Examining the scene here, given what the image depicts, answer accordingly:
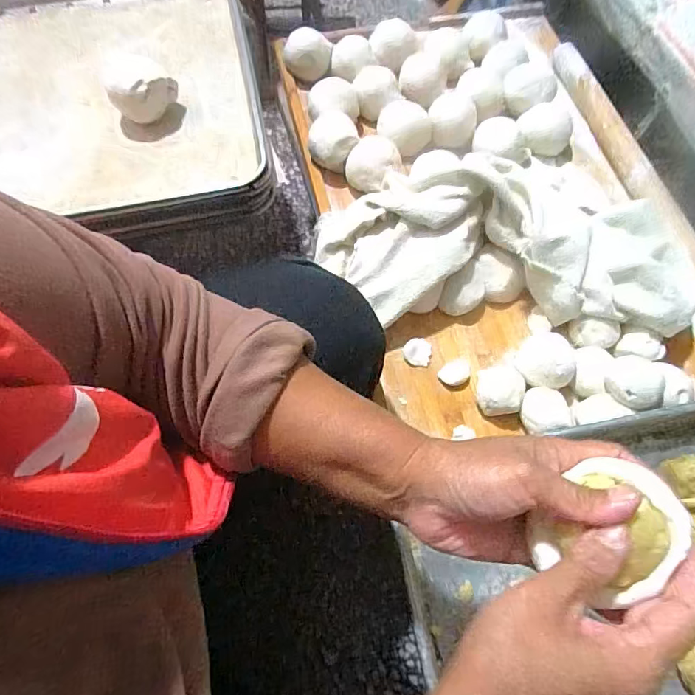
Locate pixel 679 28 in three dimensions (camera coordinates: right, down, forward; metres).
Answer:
(0.427, -0.410, 0.609)

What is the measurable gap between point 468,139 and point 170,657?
24.45 inches

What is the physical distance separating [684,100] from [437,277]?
0.425 m

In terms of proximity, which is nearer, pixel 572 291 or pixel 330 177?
pixel 572 291

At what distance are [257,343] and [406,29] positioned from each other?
60.3cm

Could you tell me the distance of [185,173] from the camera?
51.9 cm

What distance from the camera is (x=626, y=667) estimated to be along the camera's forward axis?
0.680ft

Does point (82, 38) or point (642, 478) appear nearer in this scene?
point (642, 478)

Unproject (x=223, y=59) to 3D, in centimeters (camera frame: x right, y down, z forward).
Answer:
(-15.2, -35.4, 58.2)

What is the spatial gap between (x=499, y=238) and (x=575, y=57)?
1.166ft

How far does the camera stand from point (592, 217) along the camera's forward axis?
0.528 meters

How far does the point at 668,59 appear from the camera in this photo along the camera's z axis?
603 millimetres

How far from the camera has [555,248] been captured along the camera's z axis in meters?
0.492

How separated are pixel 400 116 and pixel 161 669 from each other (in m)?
0.627

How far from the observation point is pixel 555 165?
2.068 ft

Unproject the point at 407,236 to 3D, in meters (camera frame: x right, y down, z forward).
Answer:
(0.064, -0.117, 0.501)

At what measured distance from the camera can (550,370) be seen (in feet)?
1.559

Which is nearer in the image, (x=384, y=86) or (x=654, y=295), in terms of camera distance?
(x=654, y=295)

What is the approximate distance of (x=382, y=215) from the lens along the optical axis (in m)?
0.508

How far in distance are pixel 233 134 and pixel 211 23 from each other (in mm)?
195

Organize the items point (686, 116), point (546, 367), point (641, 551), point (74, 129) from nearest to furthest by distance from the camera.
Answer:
point (641, 551) → point (546, 367) → point (74, 129) → point (686, 116)

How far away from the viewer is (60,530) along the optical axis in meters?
0.156

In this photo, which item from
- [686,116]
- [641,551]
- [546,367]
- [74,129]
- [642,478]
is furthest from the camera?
[686,116]
